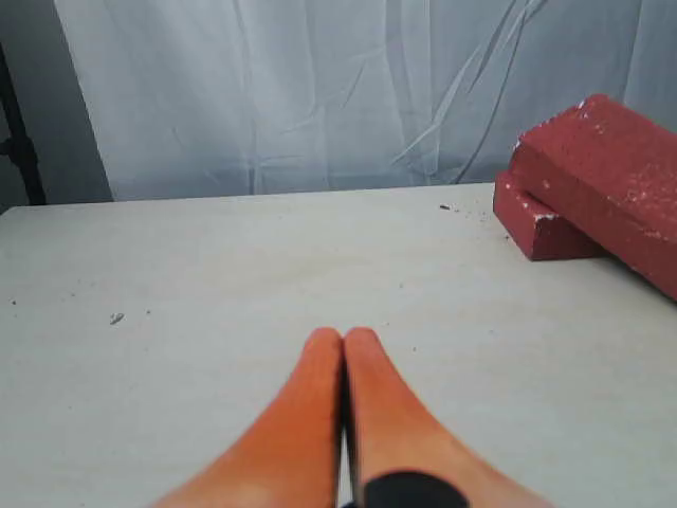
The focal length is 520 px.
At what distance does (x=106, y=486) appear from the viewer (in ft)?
1.059

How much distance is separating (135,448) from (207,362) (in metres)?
0.084

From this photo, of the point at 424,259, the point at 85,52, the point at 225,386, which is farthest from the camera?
the point at 85,52

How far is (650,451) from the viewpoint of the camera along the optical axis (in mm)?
327

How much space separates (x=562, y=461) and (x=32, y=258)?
54.9 centimetres

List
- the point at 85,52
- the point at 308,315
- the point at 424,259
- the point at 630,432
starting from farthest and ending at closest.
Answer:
the point at 85,52
the point at 424,259
the point at 308,315
the point at 630,432

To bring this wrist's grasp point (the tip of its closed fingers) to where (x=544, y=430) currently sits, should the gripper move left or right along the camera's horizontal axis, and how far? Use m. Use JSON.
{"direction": "right", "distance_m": 0.134}

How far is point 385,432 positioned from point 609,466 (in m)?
0.312

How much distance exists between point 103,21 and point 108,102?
10.1 cm

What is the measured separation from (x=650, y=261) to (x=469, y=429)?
222 millimetres

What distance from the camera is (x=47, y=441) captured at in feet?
1.165

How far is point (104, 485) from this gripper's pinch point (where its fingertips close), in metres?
0.279

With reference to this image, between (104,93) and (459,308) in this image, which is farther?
(104,93)

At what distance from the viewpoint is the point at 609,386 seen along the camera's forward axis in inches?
14.79

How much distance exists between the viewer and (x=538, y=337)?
426 mm

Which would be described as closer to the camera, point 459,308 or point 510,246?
point 459,308

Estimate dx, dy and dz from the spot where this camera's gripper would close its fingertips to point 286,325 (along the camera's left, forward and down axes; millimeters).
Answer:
(46, 334, 51)

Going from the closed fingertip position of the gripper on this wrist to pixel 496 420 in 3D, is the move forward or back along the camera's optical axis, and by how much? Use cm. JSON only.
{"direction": "forward", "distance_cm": 23.4}

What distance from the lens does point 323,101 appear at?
2.325 ft

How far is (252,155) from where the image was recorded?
29.22 inches

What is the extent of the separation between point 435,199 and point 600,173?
0.229m

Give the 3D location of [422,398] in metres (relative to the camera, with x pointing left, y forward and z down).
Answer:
(-0.061, 0.372, 0.119)

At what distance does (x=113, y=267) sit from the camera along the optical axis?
1.818 ft

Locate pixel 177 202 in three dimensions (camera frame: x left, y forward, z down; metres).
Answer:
(0.215, 0.702, -0.038)

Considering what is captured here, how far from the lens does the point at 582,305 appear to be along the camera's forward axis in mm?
460

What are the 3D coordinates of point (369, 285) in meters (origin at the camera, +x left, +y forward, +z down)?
(-0.032, 0.502, 0.053)
